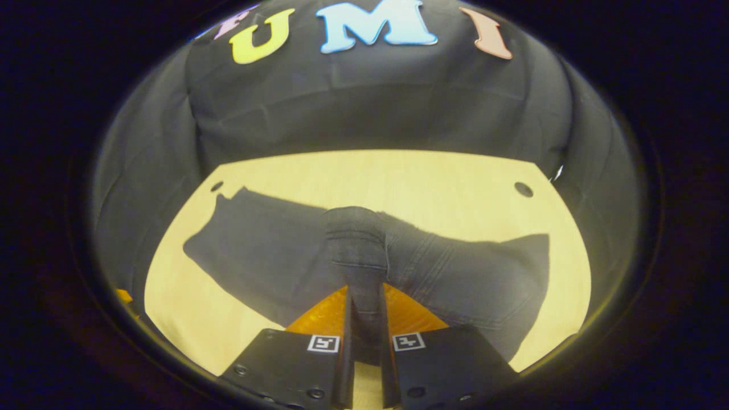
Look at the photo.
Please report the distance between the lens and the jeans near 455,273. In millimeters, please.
166 mm
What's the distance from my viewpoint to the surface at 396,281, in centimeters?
16.9 cm
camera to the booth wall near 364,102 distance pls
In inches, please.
14.4 in
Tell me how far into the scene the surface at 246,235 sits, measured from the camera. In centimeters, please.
23.9 cm
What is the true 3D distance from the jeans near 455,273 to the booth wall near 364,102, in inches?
16.8 in
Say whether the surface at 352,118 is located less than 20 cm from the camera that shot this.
No
